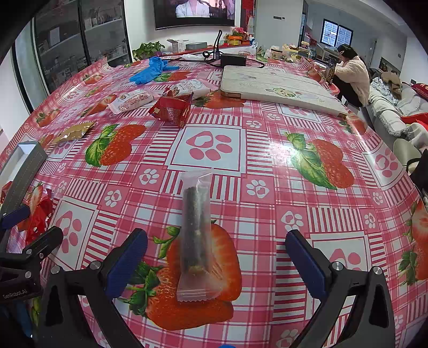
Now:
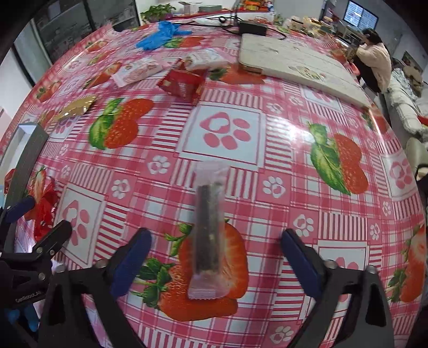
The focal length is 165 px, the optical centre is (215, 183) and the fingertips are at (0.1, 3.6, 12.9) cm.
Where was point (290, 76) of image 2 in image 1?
[266, 97]
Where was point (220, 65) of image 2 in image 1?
[203, 93]
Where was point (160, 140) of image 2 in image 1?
[151, 156]
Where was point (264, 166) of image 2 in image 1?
[247, 172]
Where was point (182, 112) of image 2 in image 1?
[170, 133]
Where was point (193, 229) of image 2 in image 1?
[181, 230]
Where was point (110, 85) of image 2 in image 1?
[106, 114]
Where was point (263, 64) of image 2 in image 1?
[242, 89]
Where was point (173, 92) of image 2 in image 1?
[162, 117]
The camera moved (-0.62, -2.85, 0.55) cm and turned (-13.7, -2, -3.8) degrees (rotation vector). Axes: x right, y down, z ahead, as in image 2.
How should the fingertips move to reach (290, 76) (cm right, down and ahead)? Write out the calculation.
Match in image 1: (266, 97)
Lens distortion: too large to triangulate
Estimated depth ≈ 18.2 cm
Right of the camera ≈ 10.6 cm
Down from the camera ≈ -15.1 cm
From the fingertips = (right, down, depth) - fingertips = (10.6, -15.1, 18.2) - (0.1, 3.6, 12.9) = (10.5, -18.7, 5.3) cm
Between the fingers? no
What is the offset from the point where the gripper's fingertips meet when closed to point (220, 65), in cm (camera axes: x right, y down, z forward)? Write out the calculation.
Match in image 1: (203, 93)
Lens distortion: too large to triangulate
Estimated depth ≈ 17.8 cm
Right of the camera ≈ 0.6 cm
Down from the camera ≈ -15.6 cm
From the fingertips = (right, down, depth) - fingertips = (0.6, -15.6, 17.8) - (0.1, 3.6, 12.9) = (0.5, -19.2, 4.9) cm
Between the fingers? no
